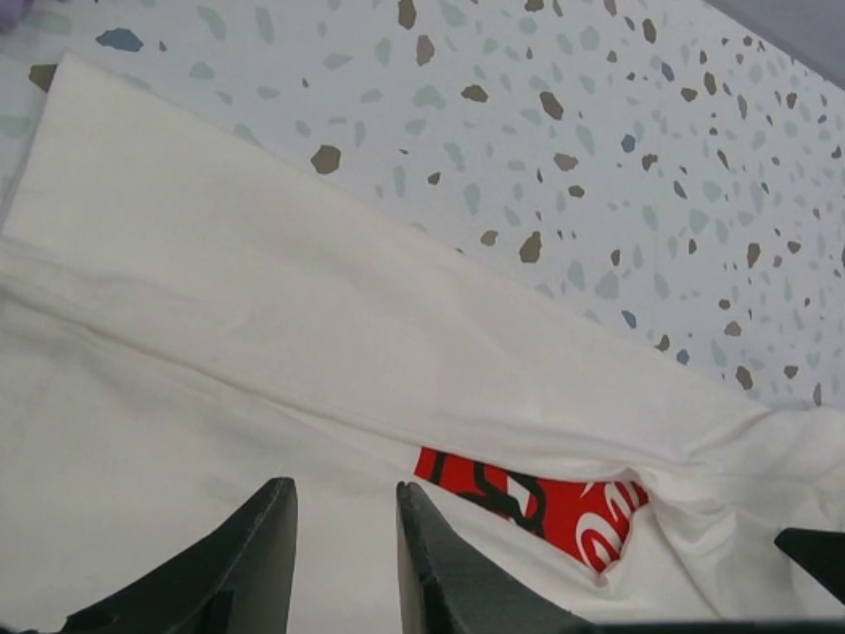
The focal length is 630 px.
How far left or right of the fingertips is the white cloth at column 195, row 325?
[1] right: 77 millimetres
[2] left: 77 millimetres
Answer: [2] left: 77 millimetres
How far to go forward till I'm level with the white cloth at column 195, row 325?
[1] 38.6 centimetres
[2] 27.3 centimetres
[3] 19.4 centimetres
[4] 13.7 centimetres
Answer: [4] 13.7 centimetres
